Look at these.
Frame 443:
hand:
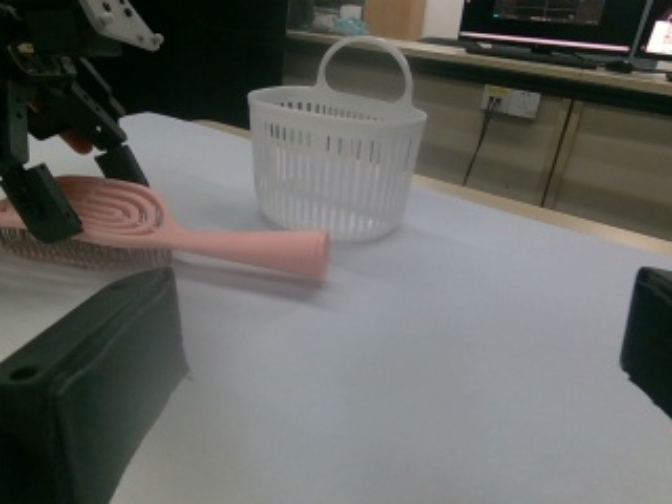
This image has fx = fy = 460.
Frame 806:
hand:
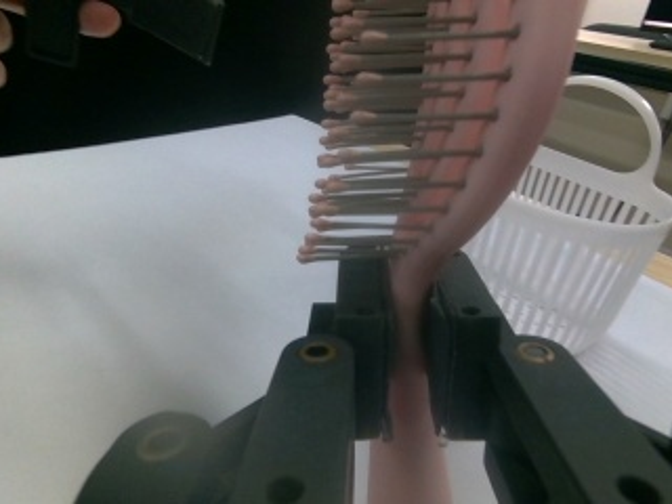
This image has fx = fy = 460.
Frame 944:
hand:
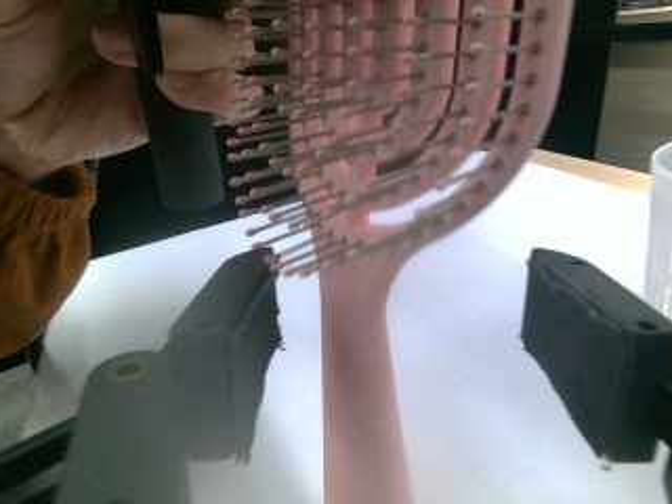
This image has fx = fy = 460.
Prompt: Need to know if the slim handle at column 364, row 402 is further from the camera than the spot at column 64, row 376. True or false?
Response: false

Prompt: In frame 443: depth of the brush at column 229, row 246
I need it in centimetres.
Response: 27.9 centimetres

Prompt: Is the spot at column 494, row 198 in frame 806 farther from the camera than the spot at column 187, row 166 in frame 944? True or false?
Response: false

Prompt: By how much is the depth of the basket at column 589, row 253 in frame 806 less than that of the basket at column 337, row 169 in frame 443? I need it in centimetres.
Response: 10.7 centimetres

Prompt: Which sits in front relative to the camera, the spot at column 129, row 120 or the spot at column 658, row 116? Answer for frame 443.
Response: the spot at column 129, row 120

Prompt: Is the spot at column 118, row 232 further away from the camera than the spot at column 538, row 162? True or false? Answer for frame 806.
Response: true

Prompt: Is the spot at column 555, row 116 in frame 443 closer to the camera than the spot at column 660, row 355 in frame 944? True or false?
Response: false

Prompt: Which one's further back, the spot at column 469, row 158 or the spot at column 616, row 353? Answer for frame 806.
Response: the spot at column 616, row 353

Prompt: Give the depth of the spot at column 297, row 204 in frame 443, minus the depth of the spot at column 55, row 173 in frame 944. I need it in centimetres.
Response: 12.3 centimetres

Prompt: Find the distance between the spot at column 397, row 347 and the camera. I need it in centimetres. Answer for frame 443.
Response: 24.5 centimetres

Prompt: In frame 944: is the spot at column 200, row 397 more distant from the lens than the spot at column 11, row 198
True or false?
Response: false

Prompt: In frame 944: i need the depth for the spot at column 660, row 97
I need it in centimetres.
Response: 124.3 centimetres

